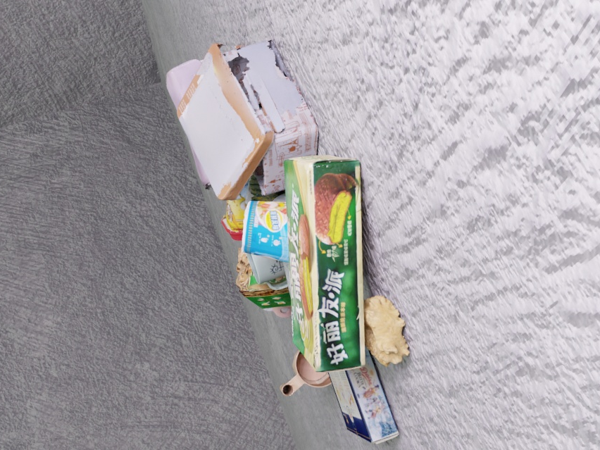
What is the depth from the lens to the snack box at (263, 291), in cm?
121.6
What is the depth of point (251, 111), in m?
0.795
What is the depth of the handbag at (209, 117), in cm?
105.7
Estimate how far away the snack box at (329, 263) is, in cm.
75.6
